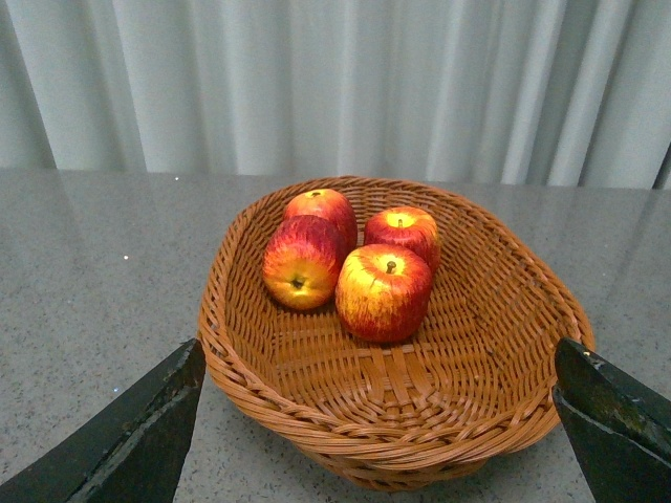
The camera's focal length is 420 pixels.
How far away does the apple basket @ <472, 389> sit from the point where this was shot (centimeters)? 27.1 cm, roughly.
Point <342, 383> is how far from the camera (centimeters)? 27.4 cm or so.
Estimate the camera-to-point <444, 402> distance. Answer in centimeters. Its depth is about 26.2 cm.
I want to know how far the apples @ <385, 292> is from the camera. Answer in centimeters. About 27.7 cm.
